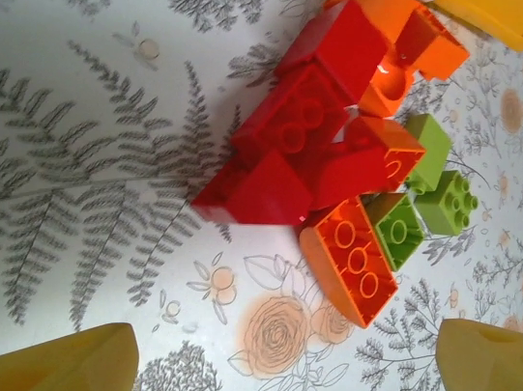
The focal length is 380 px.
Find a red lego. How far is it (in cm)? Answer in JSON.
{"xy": [267, 194], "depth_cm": 14.3}
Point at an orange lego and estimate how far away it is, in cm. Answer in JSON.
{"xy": [339, 243], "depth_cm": 18.2}
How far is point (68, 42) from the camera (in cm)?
13.1
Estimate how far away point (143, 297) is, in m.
0.15
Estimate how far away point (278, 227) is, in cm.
18.5
